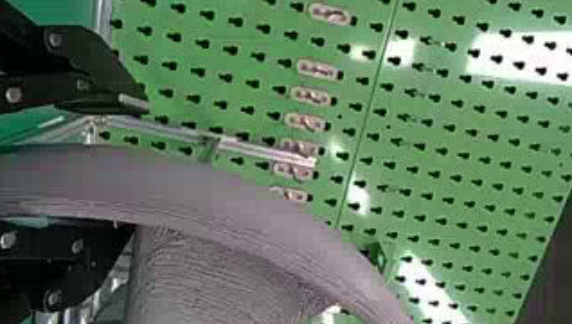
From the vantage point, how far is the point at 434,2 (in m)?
0.70

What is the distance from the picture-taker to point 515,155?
2.606 ft

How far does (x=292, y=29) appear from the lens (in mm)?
697

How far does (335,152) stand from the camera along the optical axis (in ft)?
2.52

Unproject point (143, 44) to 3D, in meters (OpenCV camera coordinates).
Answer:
(-0.251, -0.208, 0.692)

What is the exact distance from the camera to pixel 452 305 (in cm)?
89.3

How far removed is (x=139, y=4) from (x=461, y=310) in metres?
0.94

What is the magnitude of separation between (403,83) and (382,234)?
1.053 ft

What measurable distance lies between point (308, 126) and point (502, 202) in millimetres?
463

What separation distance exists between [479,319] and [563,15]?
69.2 cm

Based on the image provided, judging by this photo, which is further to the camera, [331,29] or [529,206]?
[529,206]

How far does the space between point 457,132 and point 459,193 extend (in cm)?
13.5

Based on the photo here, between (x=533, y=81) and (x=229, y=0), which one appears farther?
(x=533, y=81)

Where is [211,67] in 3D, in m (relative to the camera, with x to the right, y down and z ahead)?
(-0.134, -0.171, 0.709)

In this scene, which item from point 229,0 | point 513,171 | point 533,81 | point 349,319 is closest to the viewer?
point 229,0

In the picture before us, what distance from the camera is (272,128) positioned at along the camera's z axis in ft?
2.45

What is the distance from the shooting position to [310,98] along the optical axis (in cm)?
73.6

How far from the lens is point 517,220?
83.7cm

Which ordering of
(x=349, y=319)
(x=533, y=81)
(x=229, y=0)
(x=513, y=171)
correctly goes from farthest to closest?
1. (x=349, y=319)
2. (x=513, y=171)
3. (x=533, y=81)
4. (x=229, y=0)

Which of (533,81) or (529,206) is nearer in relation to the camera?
(533,81)

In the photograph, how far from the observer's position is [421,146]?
78.7 cm

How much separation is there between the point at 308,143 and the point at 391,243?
0.961 feet

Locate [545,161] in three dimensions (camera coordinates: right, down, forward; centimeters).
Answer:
(55.9, -0.2, 80.2)
